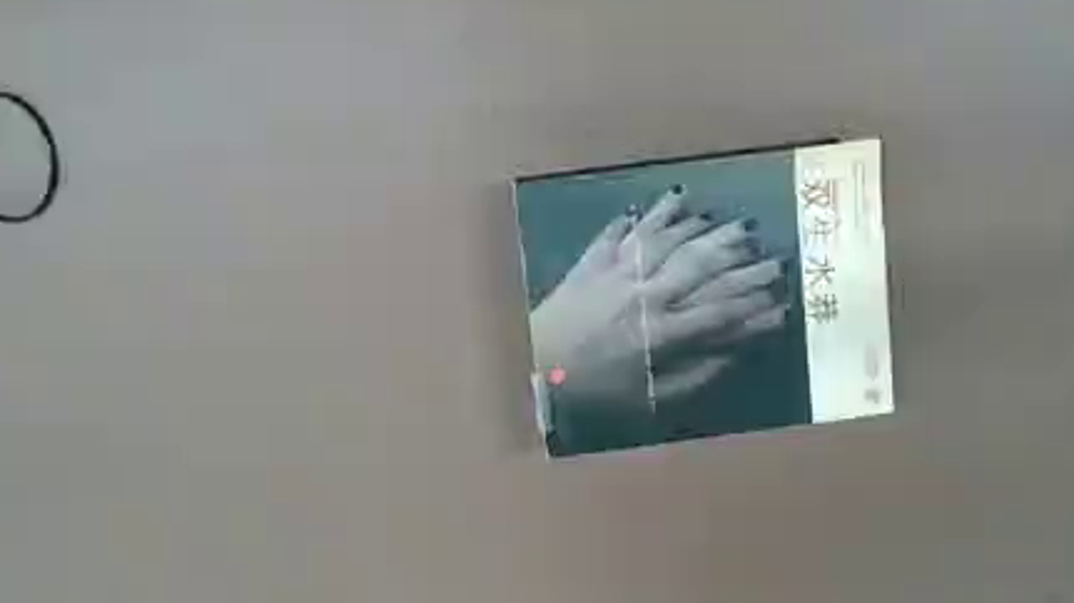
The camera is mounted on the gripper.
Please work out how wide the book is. 21.0 centimeters
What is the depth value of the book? 56.2 centimeters
